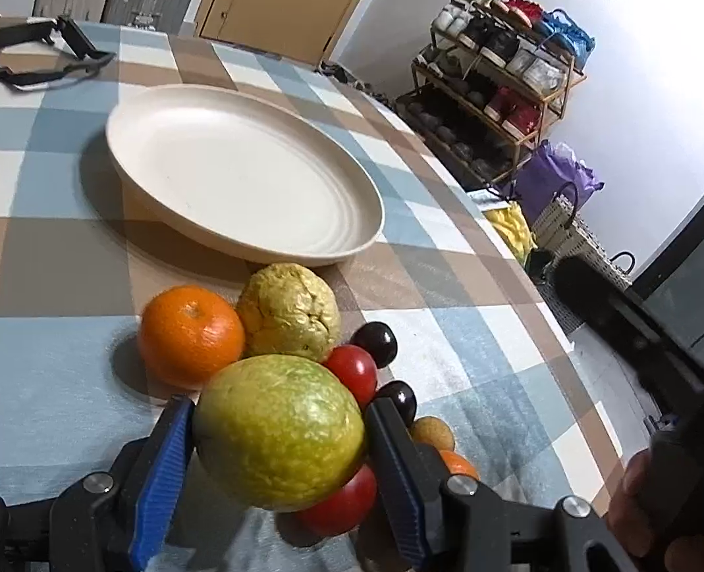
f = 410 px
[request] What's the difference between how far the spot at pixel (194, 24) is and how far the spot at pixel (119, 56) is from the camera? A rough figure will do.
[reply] about 1491 millimeters
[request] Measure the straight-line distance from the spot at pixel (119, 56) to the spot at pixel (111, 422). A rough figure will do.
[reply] about 389 millimeters
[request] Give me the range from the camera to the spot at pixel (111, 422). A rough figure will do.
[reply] about 124 millimeters
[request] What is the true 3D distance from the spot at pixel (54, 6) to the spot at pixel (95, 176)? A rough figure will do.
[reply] about 1588 millimeters
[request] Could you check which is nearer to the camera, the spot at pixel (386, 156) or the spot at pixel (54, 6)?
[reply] the spot at pixel (386, 156)
